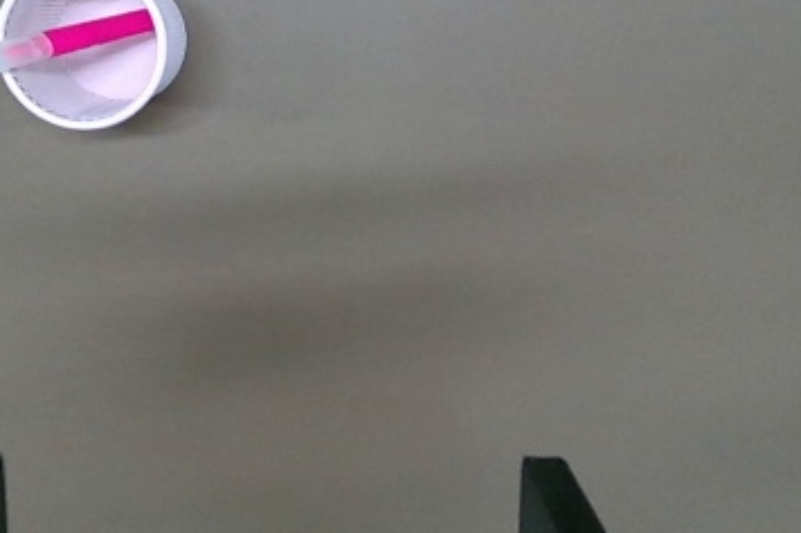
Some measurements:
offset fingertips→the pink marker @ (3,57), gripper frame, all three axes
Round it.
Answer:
15 cm left, 8 cm up and 29 cm forward
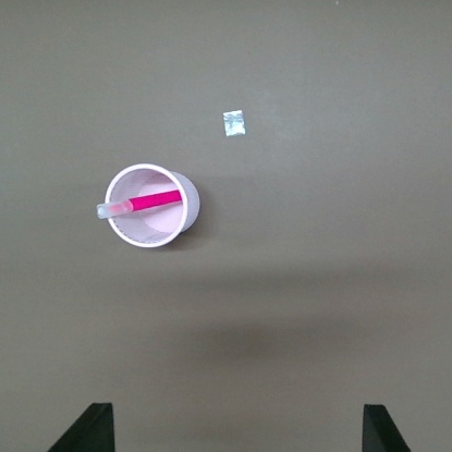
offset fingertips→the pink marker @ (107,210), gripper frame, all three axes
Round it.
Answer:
16 cm left, 8 cm up and 29 cm forward
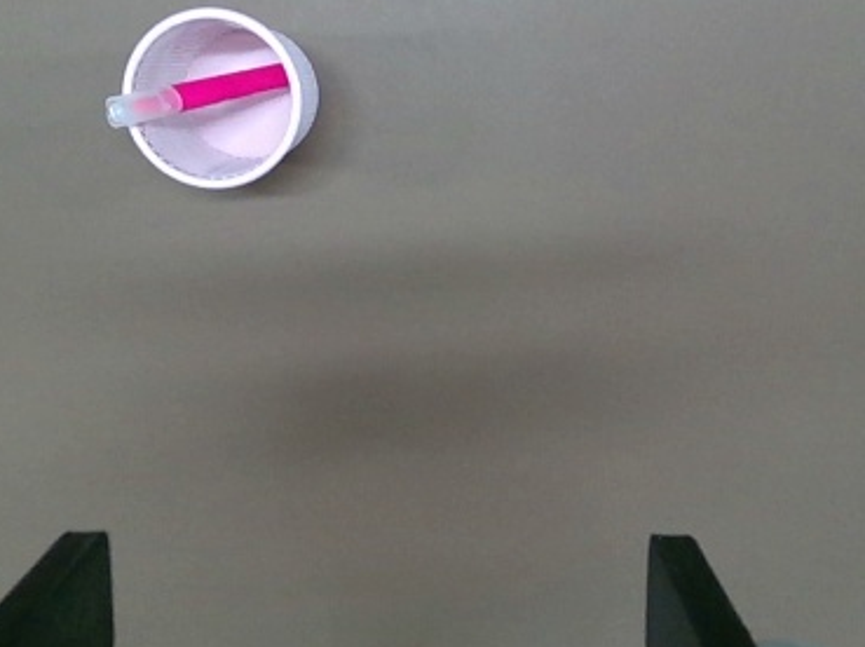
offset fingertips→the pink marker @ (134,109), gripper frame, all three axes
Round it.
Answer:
14 cm left, 9 cm up and 29 cm forward
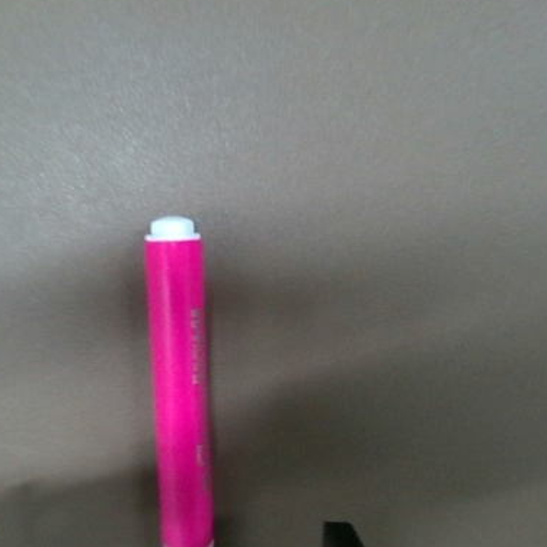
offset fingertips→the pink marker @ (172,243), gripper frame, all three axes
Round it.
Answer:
0 cm right, 8 cm up and 2 cm back
